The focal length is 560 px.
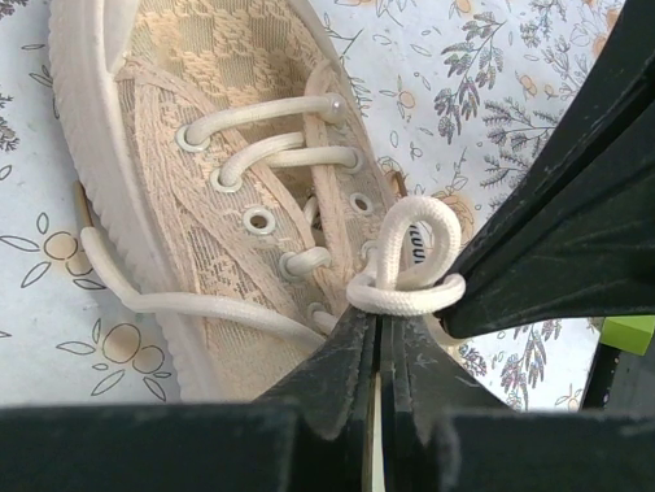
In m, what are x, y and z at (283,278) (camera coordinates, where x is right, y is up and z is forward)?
(-0.012, -0.009, 0.158)

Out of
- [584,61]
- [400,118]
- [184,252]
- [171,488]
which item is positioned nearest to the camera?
[171,488]

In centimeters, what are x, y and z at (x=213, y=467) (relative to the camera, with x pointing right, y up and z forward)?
(-0.6, -1.2, 3.2)

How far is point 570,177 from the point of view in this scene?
12.8 cm

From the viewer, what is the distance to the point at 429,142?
278 millimetres

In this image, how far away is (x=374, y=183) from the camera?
0.18 meters

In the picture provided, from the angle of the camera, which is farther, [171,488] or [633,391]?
[633,391]

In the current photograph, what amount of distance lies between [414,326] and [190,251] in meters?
0.07

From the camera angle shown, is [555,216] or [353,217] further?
[353,217]

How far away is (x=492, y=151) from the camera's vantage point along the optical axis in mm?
298

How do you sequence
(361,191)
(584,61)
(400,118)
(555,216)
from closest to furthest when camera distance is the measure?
(555,216) < (361,191) < (400,118) < (584,61)

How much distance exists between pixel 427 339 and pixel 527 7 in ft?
1.05

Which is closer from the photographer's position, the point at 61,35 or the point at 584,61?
the point at 61,35

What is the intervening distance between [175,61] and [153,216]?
0.06 m

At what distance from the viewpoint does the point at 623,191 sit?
11.6 centimetres

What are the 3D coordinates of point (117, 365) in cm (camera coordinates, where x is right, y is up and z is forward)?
(-6.7, -3.8, 18.8)

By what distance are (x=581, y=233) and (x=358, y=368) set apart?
70mm

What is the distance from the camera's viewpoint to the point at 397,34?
28.8 centimetres

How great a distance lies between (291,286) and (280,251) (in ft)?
0.04

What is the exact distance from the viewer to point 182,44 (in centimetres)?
18.3

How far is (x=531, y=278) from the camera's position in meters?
0.14

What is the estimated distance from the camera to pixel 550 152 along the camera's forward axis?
0.13m

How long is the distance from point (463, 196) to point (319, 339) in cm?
15.7
